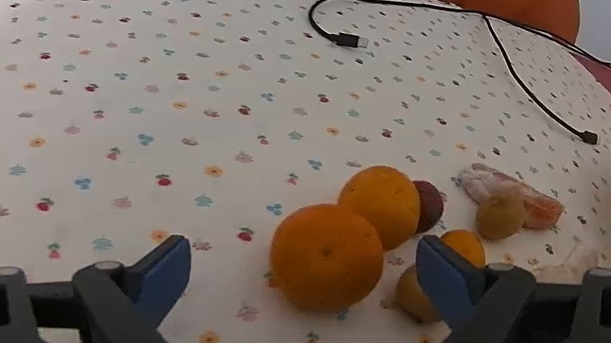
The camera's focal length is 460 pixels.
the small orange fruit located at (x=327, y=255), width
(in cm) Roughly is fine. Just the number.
4
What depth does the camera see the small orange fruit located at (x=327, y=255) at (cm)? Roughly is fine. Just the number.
16
